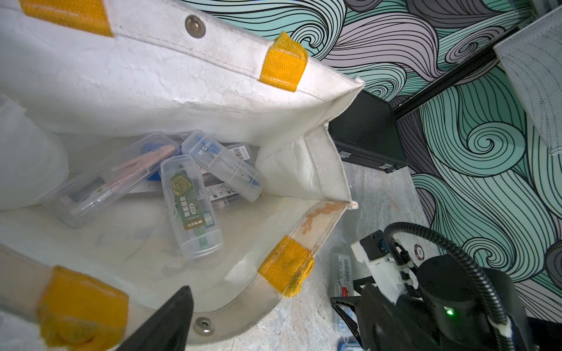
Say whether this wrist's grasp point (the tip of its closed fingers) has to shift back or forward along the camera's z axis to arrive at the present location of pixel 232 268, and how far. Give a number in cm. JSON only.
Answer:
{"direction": "forward", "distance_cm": 9.3}

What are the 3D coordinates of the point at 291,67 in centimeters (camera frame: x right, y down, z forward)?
(1.2, -9.1, 17.0)

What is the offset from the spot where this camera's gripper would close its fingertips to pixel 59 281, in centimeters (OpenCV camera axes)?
(-10.7, -0.4, 0.1)

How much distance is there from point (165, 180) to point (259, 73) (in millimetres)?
166

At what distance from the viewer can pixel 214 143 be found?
0.291m

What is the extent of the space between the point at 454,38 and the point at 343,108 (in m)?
0.587

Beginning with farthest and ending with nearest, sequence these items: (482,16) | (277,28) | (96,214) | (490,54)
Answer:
(490,54) > (482,16) > (277,28) > (96,214)

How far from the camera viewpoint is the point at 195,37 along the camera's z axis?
0.138m

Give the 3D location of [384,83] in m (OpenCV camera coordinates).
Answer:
(0.338, -0.284, 0.620)

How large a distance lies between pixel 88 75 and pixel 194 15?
82 mm

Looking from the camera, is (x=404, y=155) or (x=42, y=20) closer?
(x=42, y=20)

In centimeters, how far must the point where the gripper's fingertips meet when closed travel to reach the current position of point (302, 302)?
28.2

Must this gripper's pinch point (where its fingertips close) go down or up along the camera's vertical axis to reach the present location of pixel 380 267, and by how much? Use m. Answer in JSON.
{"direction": "down", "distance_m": 0.066}

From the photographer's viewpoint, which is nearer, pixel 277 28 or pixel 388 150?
pixel 277 28

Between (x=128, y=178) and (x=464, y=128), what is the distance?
2.751 ft

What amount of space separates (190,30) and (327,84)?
12.1 cm

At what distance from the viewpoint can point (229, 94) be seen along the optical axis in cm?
17.8

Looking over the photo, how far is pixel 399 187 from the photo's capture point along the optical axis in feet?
1.965

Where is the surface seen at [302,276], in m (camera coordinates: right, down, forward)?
(0.021, 0.075, 0.162)

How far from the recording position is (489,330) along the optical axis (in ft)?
0.566

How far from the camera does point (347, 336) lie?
0.352 meters

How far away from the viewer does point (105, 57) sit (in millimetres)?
131

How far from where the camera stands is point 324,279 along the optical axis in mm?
368

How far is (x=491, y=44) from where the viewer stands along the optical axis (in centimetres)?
52.7

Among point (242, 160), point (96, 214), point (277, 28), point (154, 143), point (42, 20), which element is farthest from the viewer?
point (277, 28)

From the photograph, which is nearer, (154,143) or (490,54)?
(154,143)

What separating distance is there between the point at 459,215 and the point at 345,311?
1.734 feet
